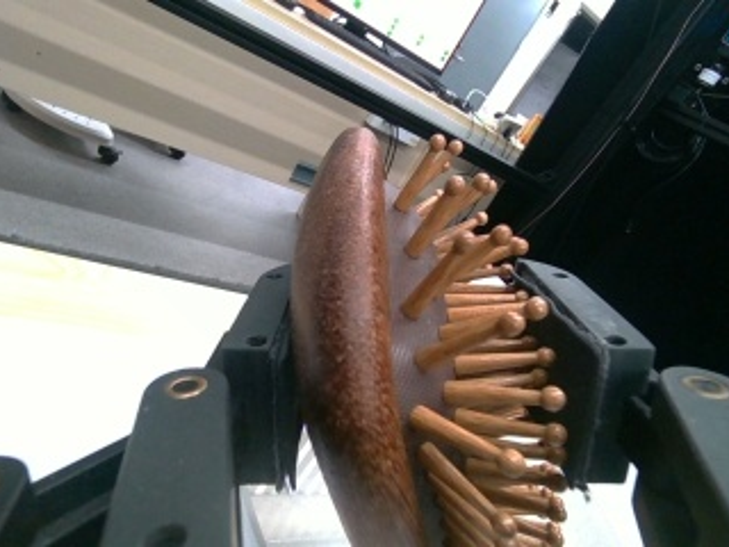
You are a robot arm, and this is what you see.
Distance of point (17, 174) relative to the bristle pegs seen at (481, 343)? around 162.8 centimetres
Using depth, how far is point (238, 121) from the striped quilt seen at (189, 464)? not visible
So how far away from us is point (48, 347) in this picture? around 25.0 centimetres
